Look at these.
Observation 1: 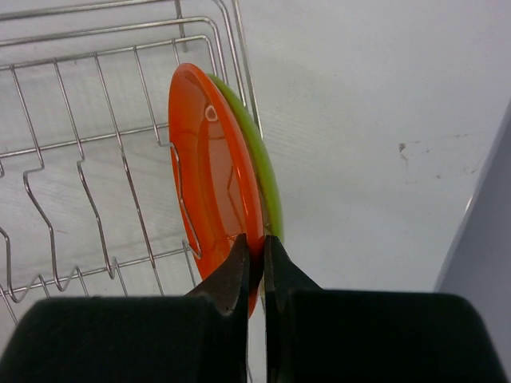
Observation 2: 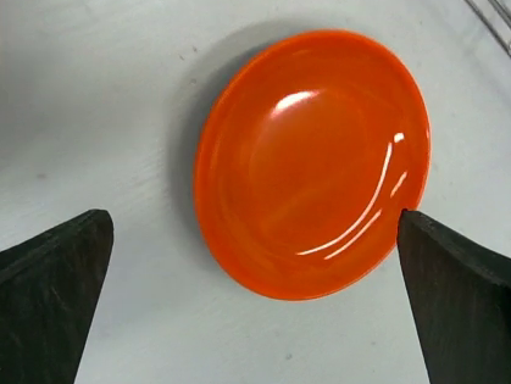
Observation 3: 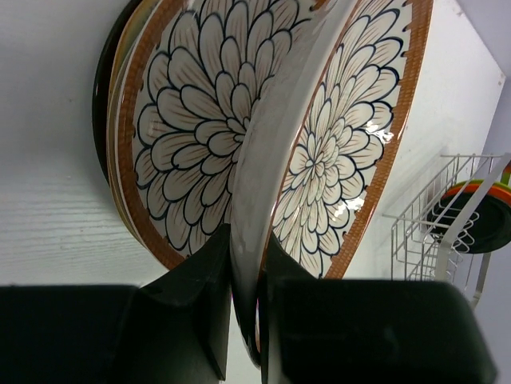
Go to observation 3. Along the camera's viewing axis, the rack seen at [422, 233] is 26.2 inches out.
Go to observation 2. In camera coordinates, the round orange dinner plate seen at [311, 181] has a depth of 10.8 inches.
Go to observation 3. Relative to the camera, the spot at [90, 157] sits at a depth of 7.6 inches.
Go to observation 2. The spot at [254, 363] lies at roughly 12.0 inches from the camera.
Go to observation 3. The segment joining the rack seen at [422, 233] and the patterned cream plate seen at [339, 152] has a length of 20.8 inches.
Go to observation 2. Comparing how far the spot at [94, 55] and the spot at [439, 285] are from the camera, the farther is the spot at [94, 55].
